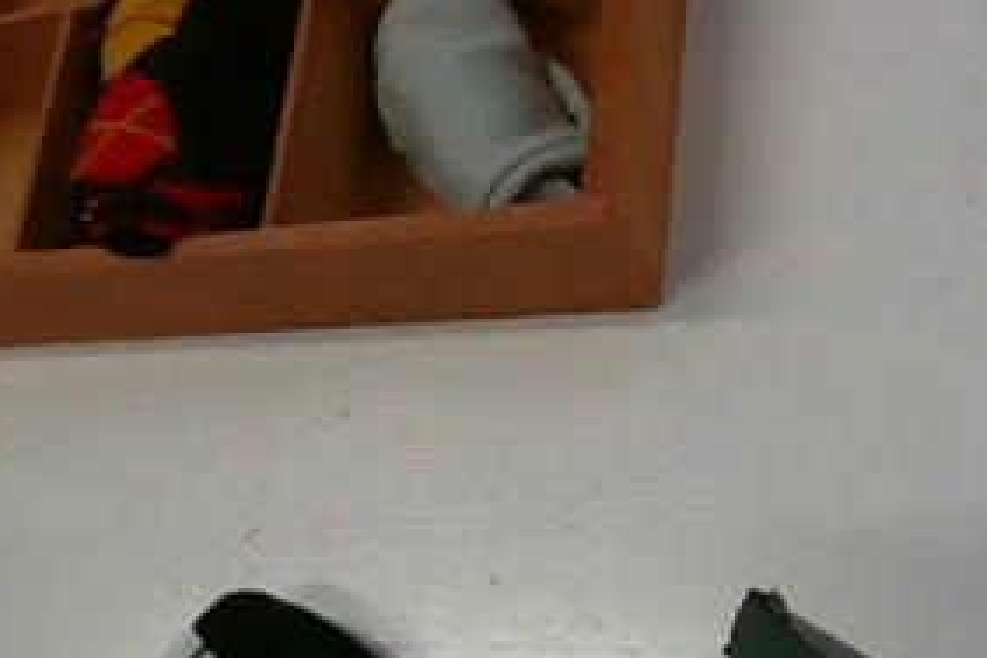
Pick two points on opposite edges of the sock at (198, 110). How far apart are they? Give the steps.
True size ≈ 4.9 cm
Opposite edges: (100, 91), (279, 127)
Apparent size = √((279 − 100)² + (127 − 91)²) = 183 px
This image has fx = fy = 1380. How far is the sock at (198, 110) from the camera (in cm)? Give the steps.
Distance from the camera = focal length × true size / apparent size = 1380 × 4.9 / 183 = 37.0 cm
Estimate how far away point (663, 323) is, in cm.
34.7
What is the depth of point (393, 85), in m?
0.363
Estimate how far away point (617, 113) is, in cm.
31.5
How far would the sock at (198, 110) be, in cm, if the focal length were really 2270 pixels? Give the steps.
Distance from the camera = focal length × true size / apparent size = 2270 × 4.9 / 183 = 60.8 cm
